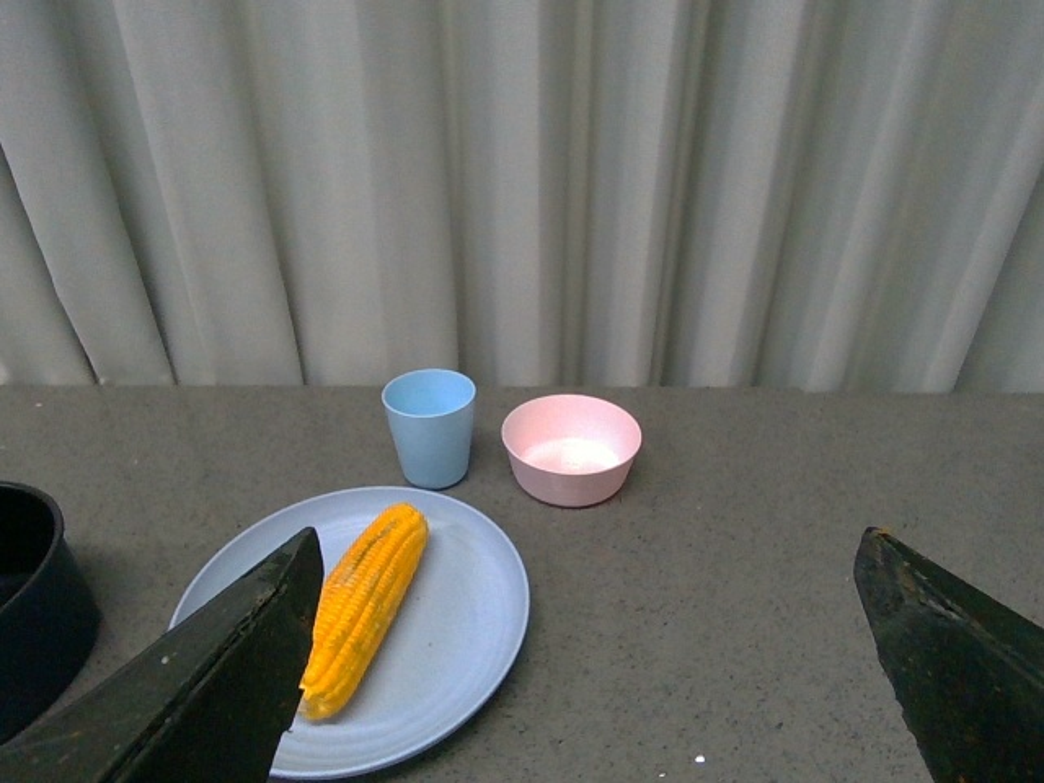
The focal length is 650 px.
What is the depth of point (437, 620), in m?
0.433
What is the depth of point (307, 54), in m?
0.551
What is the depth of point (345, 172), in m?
0.598
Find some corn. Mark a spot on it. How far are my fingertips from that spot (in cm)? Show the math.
Where the fingertips would meet: pixel (574, 545), depth ≈ 10.0 cm
Corn: pixel (364, 588), depth ≈ 39.5 cm
Ahead = object depth - fingertip depth = 39.5 - 10.0 = 29.5 cm
Right of the fingertips ≈ -10.4 cm
Down from the fingertips ≈ 9.2 cm
Distance = sqrt(ahead^2 + right^2 + down^2) = sqrt(29.5^2 + (-10.4)^2 + 9.2^2) = 32.6 cm
